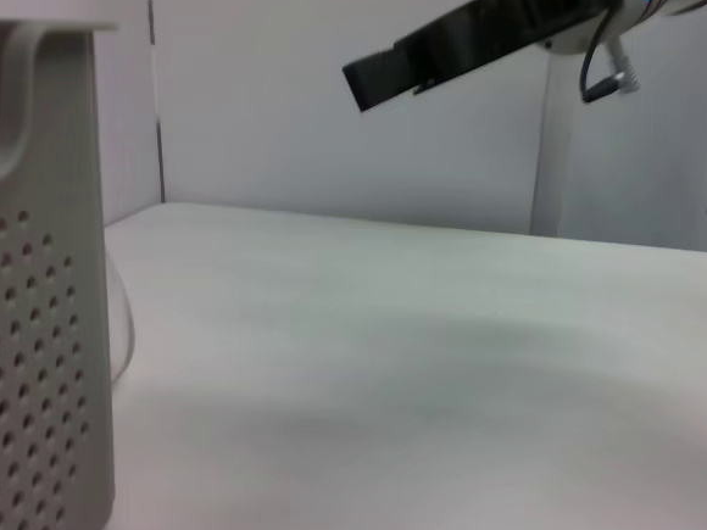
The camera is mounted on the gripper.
Prompt: I want to know how far point (251, 90) is from the camera. Give it in metres. Roughly is fine.
Response: about 0.76 m

Prompt: Estimate the depth separation of point (73, 190) relative to point (44, 39). Give it in metres. Roughly is fine.
Response: about 0.03 m

Prompt: Distance of point (582, 140) from the lens, in metres? Roughly is fine.
Response: about 0.74 m

